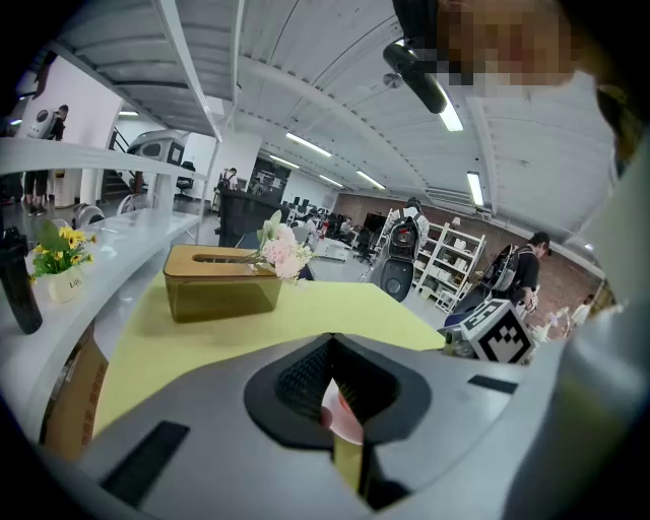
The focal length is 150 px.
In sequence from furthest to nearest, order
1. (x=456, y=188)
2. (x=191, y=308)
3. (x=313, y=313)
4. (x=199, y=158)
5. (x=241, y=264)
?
(x=199, y=158) → (x=456, y=188) → (x=313, y=313) → (x=241, y=264) → (x=191, y=308)

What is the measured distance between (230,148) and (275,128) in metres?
1.72

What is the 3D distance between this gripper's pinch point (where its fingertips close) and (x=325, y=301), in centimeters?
34.0

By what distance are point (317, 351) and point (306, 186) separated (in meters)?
5.36

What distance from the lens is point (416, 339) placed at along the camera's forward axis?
387 mm

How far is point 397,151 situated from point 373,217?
2227 millimetres

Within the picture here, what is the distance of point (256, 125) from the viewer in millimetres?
3256

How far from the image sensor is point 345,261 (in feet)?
13.29

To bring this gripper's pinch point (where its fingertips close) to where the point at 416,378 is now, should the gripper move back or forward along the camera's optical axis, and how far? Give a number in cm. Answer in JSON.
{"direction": "back", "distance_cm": 6.1}

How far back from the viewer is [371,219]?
15.770 feet

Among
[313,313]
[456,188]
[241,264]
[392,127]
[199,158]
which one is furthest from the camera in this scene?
[199,158]

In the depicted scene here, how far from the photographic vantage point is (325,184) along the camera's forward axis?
4.85 meters

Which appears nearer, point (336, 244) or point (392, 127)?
point (392, 127)

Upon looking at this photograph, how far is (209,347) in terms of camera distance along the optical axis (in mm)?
182

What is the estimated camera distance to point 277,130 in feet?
11.15

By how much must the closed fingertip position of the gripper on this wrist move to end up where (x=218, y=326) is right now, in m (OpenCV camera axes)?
(-0.199, 0.068, 0.116)

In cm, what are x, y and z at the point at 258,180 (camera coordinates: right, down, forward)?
(-237.8, -273.2, 474.9)

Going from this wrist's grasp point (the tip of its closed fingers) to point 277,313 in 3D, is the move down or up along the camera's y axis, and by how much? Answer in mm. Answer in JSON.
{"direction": "down", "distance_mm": 69}

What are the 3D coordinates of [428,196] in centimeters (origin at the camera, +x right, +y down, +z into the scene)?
(287.6, -176.1, 371.4)

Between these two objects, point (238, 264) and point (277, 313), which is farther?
point (277, 313)

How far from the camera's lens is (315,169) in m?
4.84

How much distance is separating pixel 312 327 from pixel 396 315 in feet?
1.11

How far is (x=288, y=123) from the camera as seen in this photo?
9.748 feet

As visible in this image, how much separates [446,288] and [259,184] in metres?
6.48

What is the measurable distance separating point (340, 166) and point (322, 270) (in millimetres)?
3841

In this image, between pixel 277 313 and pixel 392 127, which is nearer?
pixel 277 313

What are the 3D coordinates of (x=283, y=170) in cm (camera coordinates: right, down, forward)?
(-150.8, -311.7, 485.8)
